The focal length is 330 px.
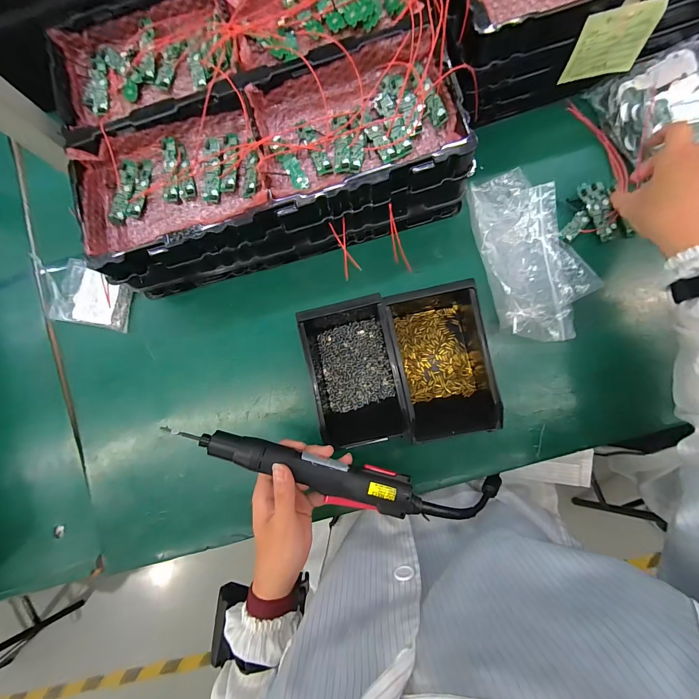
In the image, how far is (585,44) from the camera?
14.94 inches

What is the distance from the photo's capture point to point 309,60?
38.4 centimetres

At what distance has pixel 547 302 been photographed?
43.1 centimetres

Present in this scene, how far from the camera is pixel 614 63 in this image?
0.397 m

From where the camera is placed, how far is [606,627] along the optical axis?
196 mm

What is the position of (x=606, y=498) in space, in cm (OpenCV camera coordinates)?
(72.9, 42.4, 92.7)

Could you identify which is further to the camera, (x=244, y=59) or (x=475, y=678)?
(x=244, y=59)

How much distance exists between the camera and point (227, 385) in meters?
0.485

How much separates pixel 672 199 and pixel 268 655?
0.618 m

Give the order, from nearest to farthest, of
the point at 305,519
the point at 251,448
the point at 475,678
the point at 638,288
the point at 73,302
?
the point at 475,678, the point at 251,448, the point at 305,519, the point at 638,288, the point at 73,302

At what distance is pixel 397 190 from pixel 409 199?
3.0cm

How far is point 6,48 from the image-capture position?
444 mm

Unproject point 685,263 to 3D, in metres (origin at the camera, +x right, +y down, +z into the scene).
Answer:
(0.326, -0.083, 0.317)

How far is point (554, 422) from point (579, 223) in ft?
0.872

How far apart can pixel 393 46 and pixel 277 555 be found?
0.579 m

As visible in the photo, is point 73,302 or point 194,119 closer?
point 194,119

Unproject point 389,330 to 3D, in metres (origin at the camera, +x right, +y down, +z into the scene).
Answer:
(0.047, -0.022, 0.379)

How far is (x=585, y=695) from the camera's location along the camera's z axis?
6.43 inches

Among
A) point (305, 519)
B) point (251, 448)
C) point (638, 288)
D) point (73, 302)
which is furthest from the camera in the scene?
point (73, 302)

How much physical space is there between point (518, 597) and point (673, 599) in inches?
3.47

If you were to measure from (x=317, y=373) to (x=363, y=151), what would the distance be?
284mm

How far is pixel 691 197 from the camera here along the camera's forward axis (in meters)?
0.330

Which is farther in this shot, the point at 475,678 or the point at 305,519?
the point at 305,519
